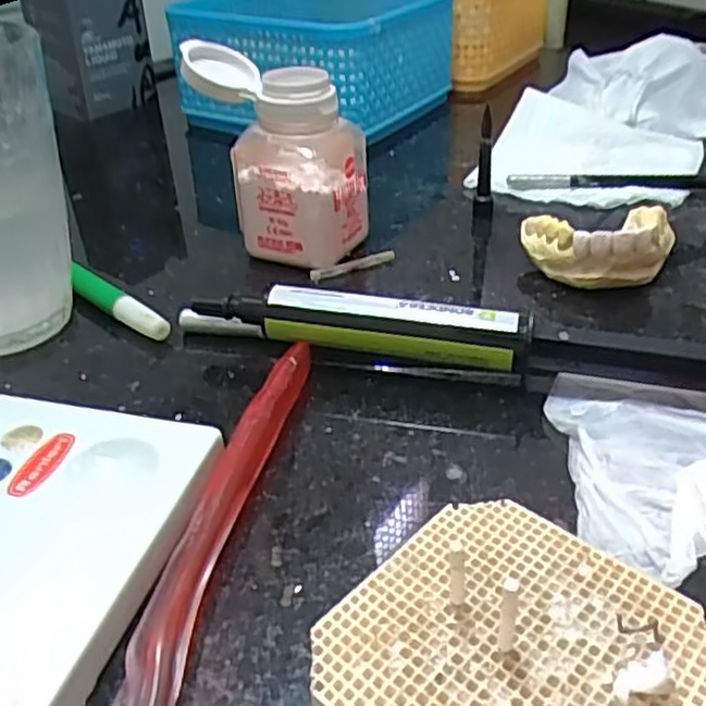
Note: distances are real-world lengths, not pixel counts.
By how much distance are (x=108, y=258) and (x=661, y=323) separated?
15.71 inches

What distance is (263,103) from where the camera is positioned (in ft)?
0.905

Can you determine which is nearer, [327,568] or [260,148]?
[327,568]

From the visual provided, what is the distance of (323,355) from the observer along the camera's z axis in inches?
9.73

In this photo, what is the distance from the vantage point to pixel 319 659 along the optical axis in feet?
0.490

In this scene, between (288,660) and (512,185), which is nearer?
(288,660)

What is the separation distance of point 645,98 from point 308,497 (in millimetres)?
317

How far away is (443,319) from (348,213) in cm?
8.8

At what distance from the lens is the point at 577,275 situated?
0.902 ft

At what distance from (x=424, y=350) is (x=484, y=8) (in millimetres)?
321

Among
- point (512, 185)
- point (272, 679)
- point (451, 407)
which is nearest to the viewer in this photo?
point (272, 679)

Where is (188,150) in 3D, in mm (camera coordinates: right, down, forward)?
(-101, -124, 474)

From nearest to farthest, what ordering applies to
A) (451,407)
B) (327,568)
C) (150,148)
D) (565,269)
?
1. (327,568)
2. (451,407)
3. (565,269)
4. (150,148)

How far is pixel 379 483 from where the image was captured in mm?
203

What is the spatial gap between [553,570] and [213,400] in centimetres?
11.3

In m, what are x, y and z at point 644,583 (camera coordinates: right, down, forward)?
(0.061, 0.048, 0.161)

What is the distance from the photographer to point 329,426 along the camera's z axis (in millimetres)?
222

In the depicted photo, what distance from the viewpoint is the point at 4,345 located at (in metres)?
0.256

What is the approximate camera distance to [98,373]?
0.808 ft

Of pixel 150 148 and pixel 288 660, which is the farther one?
pixel 150 148

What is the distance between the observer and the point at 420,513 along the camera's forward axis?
0.193 metres

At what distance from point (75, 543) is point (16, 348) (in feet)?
0.344

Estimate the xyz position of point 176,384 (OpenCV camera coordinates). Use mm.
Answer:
(-55, 10, 243)
